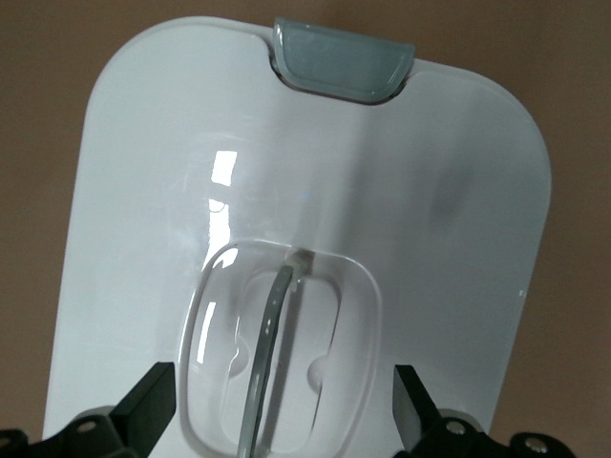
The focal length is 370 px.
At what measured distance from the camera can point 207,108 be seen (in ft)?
0.592

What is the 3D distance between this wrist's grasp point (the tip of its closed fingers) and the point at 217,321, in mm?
50

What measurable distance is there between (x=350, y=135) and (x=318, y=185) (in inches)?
1.16

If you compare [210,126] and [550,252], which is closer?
[210,126]

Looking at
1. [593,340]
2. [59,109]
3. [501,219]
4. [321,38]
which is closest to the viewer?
[321,38]

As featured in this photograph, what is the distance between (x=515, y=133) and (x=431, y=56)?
0.528 ft

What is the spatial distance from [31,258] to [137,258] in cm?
21.9

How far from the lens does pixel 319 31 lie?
167 millimetres

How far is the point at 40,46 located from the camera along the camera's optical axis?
1.020 feet

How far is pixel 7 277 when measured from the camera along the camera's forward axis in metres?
0.336

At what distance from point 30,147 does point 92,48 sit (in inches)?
4.03

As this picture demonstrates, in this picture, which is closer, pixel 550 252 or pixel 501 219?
pixel 501 219

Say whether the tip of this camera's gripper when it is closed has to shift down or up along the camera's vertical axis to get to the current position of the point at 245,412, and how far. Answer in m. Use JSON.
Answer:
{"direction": "down", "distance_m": 0.033}

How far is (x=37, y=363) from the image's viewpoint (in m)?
0.346

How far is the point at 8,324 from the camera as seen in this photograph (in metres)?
0.341

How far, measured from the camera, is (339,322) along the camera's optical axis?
0.635 feet

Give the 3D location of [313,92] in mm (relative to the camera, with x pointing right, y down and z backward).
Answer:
(2, -69, -179)

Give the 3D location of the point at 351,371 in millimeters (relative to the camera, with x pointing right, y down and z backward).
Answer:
(23, 74, -197)

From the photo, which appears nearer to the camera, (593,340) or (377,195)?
(377,195)

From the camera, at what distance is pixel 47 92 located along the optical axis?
316 millimetres

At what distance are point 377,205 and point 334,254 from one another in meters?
0.033

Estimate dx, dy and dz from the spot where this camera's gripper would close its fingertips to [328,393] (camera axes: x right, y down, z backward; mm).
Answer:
(21, 24, -34)

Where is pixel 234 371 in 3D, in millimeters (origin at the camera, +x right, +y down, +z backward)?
(-40, 74, -197)

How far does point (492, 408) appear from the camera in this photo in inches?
7.93

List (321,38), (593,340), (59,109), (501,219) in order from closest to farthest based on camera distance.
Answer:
(321,38)
(501,219)
(59,109)
(593,340)

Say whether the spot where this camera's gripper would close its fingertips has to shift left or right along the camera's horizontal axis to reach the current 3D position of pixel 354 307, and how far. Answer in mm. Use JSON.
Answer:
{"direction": "right", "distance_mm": 34}

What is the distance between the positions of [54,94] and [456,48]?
0.346 m
